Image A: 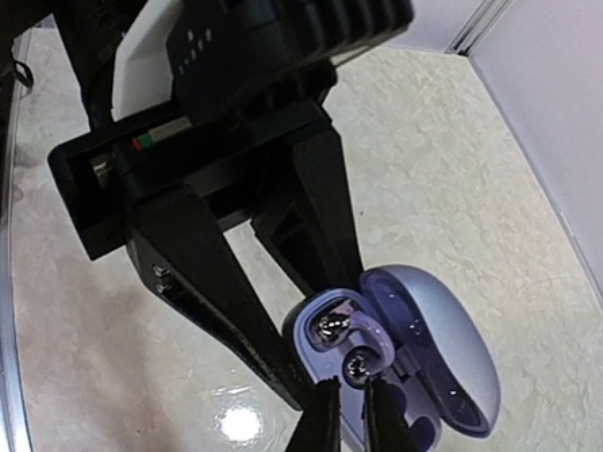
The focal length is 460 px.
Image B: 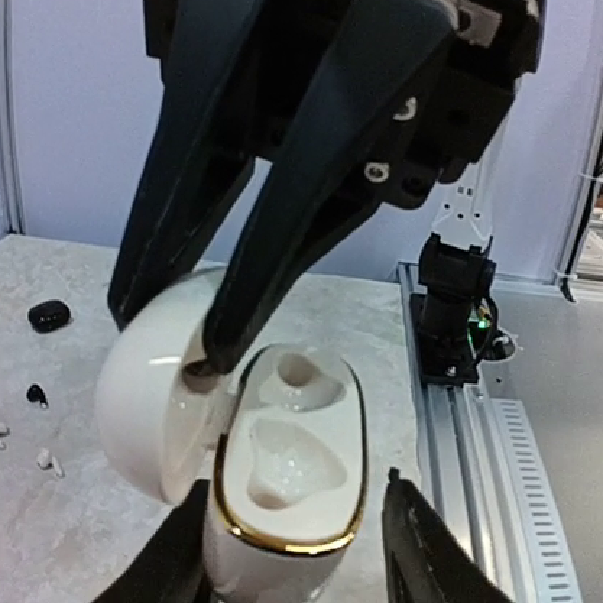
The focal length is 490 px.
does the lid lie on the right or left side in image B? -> Left
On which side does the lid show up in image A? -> Right
